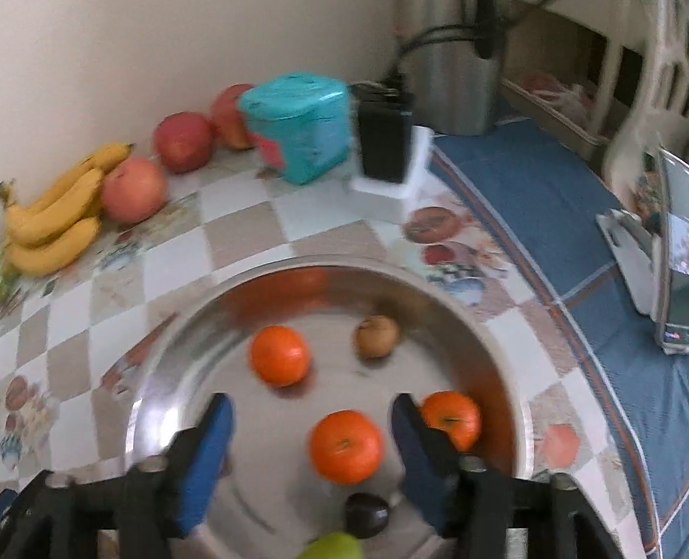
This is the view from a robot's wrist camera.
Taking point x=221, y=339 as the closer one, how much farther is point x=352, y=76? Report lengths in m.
0.209 meters
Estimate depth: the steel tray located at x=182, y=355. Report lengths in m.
0.192 meters
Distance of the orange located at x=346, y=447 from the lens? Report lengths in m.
0.146 meters
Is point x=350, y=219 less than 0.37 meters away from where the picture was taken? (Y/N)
Y
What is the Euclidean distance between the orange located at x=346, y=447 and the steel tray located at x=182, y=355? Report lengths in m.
0.122 meters
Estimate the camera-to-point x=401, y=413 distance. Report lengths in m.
0.100 meters
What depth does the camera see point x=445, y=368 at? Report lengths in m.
0.190 meters
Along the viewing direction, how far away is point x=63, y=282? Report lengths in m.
0.269 meters
